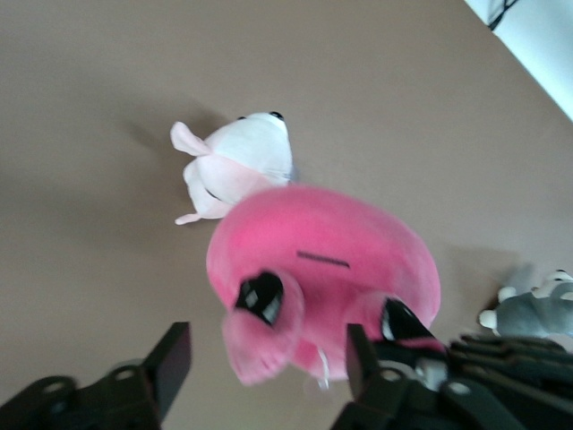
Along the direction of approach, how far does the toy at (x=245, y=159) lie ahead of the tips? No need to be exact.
Looks like 19cm.
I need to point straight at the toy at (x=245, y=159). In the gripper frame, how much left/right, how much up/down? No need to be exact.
Go 3cm left and 11cm up.
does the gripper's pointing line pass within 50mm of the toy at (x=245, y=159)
Nope
